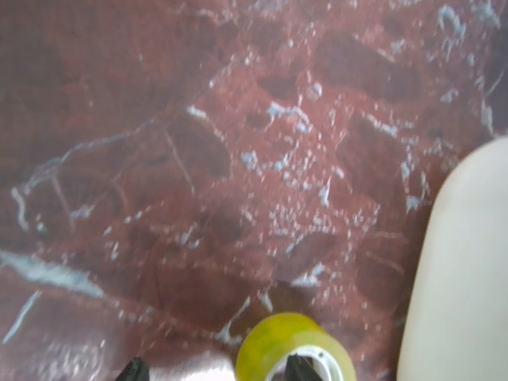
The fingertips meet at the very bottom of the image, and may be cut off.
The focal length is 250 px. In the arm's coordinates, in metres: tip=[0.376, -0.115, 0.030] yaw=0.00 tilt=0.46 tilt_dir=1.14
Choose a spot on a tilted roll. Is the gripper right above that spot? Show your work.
Tilted roll: at (278, 335)
Going straight down, the gripper lands at: (211, 348)
Gap right in the image: about 0.025 m
Gap up in the image: about 0.008 m
Image right, in the arm's axes = (cos(yaw), sin(yaw)) = (cos(0.00), sin(0.00)) = (1.000, 0.000)
Image up, in the arm's axes = (-sin(yaw), cos(yaw)) = (0.000, 1.000)
Move = gap right * image right + gap up * image up = 0.025 * (1.000, 0.000) + 0.008 * (0.000, 1.000) = (0.025, 0.008) m
New position = tip + move = (0.376, -0.115) + (0.025, 0.008) = (0.401, -0.107) m
Length of the move = sqrt(0.025^2 + 0.008^2) = 0.026 m
Lined up (within 0.02 m)? 0.026 >= 0.02, so no
